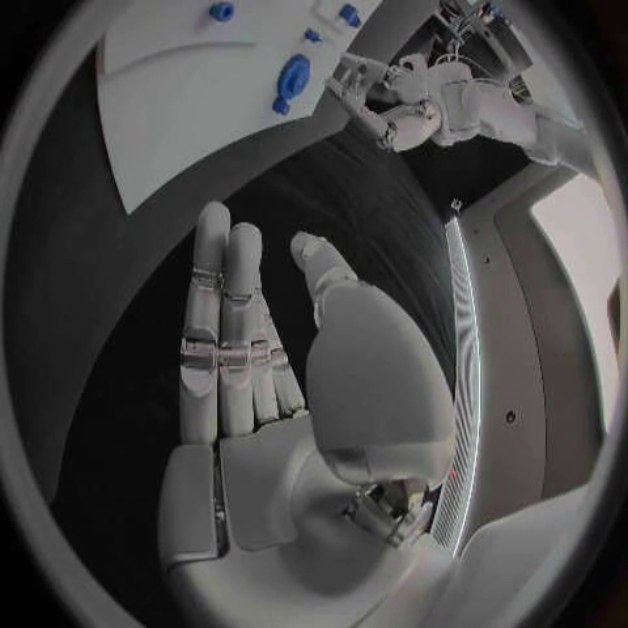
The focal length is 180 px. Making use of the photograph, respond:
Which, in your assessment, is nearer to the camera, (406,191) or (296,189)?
(296,189)

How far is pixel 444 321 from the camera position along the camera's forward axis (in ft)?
4.504

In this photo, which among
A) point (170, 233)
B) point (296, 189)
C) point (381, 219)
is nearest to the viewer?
point (170, 233)

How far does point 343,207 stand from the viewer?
0.991 m

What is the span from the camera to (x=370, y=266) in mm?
980

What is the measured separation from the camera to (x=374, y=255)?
102.2 cm

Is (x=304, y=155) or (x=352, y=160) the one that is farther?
(x=352, y=160)

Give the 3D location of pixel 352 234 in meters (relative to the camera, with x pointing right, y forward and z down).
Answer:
(0.254, 0.966, -0.365)

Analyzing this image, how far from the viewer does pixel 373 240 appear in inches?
41.62

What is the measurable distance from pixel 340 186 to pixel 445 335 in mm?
1367

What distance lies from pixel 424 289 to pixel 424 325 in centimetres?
28.1

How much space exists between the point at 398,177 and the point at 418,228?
60.2 cm

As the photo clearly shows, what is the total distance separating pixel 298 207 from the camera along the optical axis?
82.4cm

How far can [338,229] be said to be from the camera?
3.018 feet

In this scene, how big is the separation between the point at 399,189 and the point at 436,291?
955 mm

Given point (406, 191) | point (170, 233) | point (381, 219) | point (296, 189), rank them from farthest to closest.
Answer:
point (406, 191) → point (381, 219) → point (296, 189) → point (170, 233)

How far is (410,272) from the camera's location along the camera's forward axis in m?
1.209

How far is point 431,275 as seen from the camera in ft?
4.685

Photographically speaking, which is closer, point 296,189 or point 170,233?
point 170,233

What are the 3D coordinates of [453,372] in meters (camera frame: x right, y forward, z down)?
(1.354, 1.287, 0.443)

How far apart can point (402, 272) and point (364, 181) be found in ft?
2.156

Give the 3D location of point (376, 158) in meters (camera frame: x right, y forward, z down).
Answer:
(0.707, 1.503, -1.300)

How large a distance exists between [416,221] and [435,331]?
0.981m
